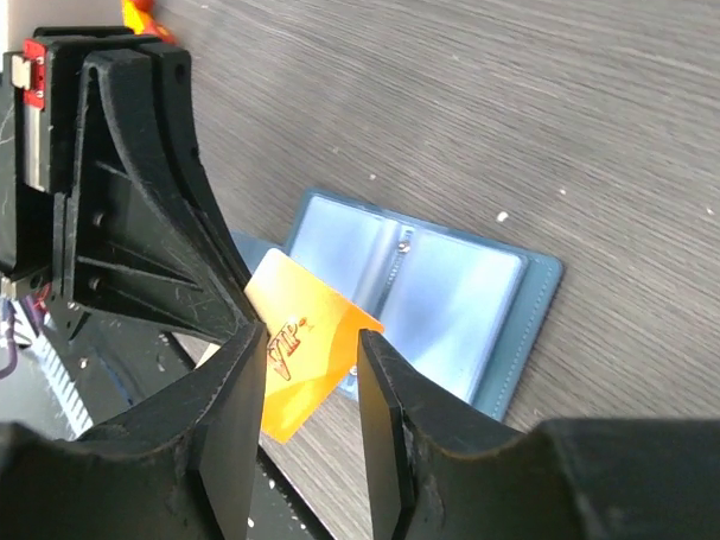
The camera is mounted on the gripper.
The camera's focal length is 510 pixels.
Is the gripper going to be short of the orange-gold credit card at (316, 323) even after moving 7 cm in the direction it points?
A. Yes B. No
B.
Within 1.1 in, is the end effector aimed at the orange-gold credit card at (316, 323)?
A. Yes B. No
B.
